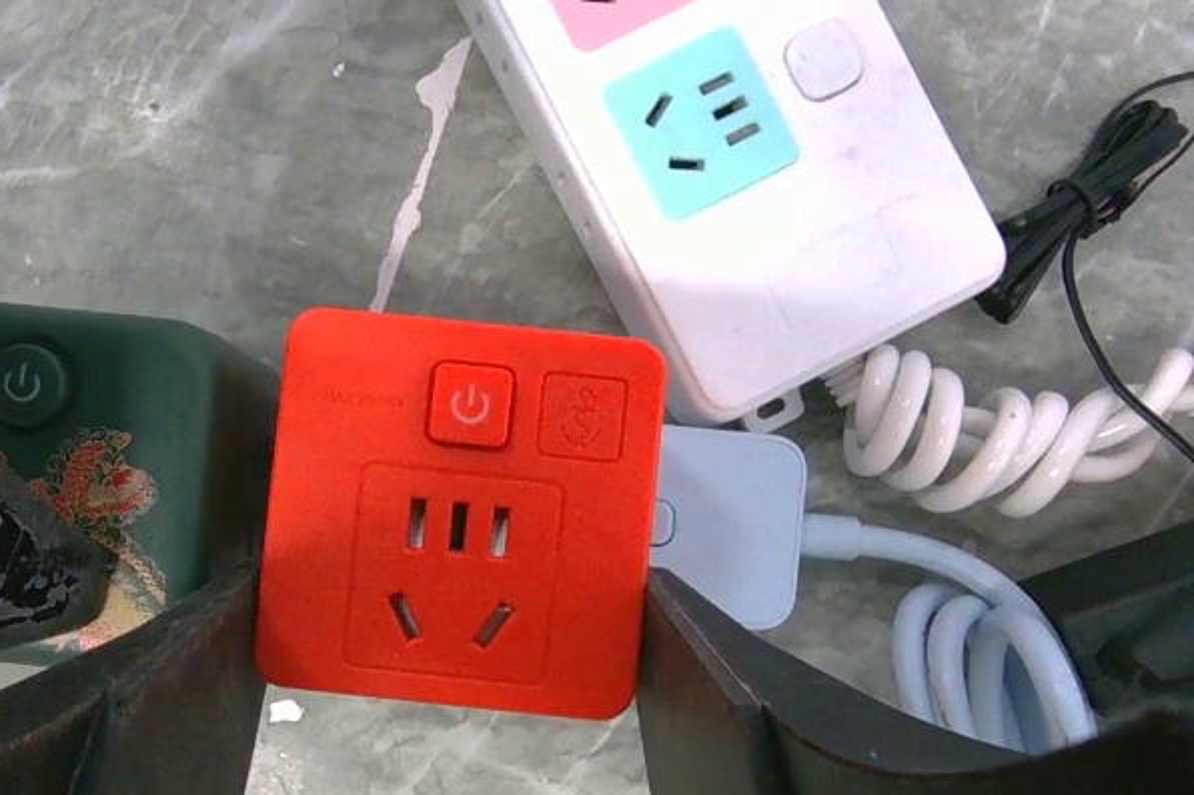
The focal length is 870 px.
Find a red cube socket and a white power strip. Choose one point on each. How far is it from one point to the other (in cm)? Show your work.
Red cube socket: at (469, 431), depth ≈ 12.8 cm
White power strip: at (736, 131), depth ≈ 19.0 cm
Offset in the image plane ≈ 9.0 cm
Depth offset = 19.0 − 12.8 = 6.2 cm
Total distance = √(offset in the image plane² + depth offset²) = √(9.0² + 6.2²) = 10.9 cm
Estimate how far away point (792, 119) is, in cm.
19.0
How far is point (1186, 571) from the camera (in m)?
0.189
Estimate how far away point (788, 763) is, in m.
0.073
